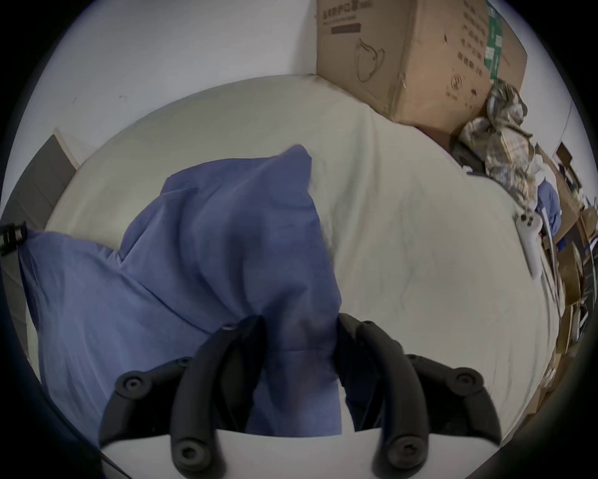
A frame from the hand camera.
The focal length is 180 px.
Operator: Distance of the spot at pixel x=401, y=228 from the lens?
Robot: Approx. 5.1 inches.
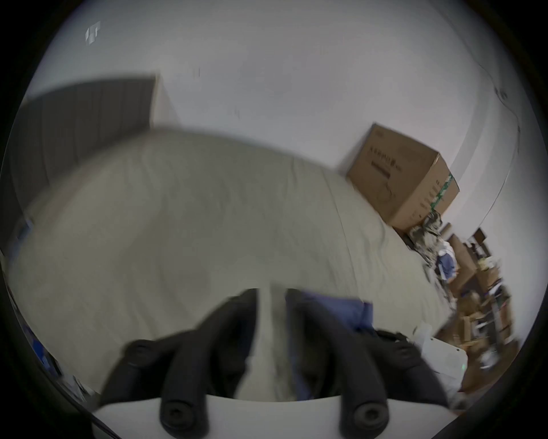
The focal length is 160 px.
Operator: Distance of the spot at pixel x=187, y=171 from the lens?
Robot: Approx. 17.8 inches.
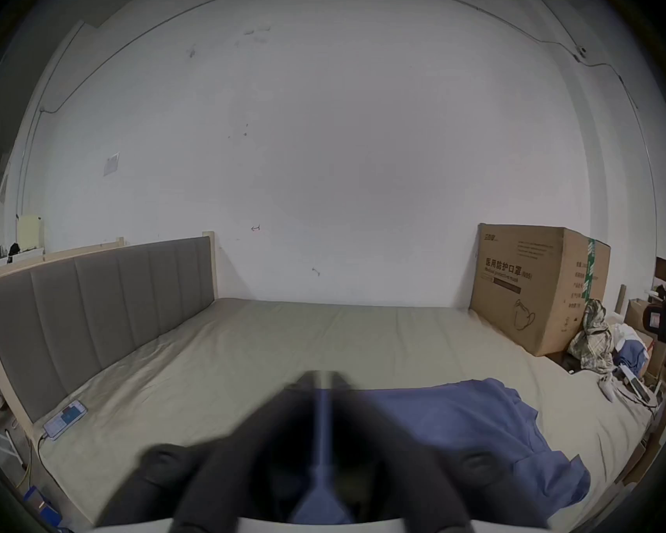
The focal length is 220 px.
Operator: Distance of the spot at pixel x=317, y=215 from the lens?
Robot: Approx. 44.1 inches.
